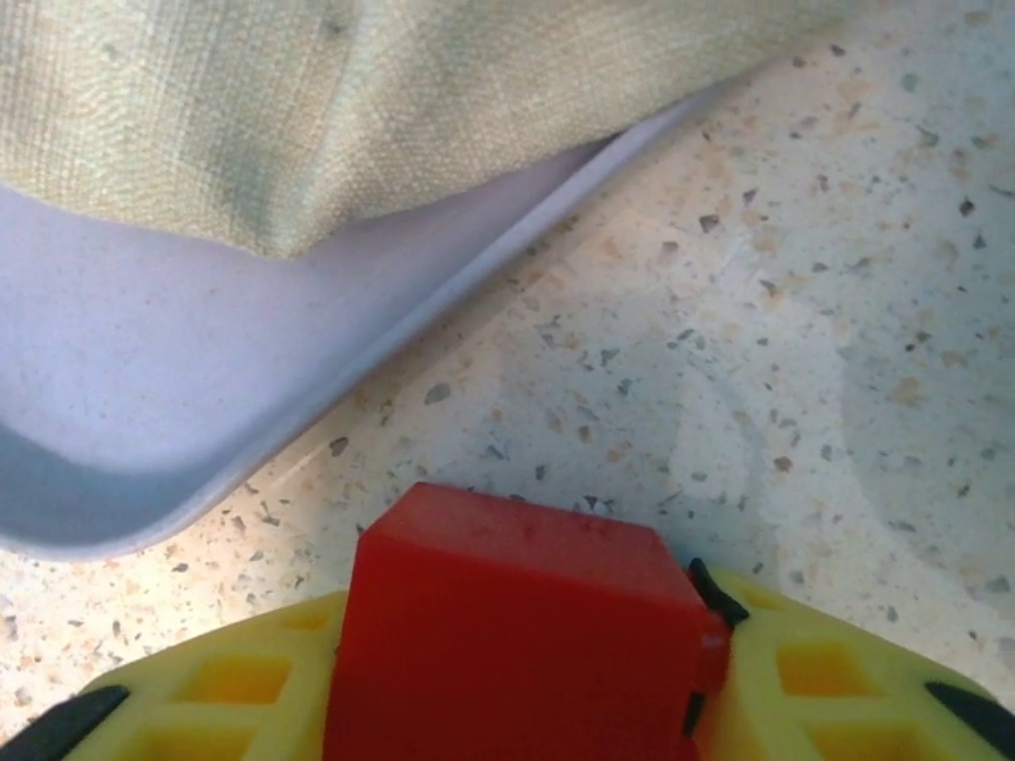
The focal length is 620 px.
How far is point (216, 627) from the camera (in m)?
0.105
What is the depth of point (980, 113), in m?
0.088
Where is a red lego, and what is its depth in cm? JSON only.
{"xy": [516, 630], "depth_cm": 6.6}
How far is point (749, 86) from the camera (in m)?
0.092
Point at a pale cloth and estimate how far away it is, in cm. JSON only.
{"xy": [256, 126], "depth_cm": 7.7}
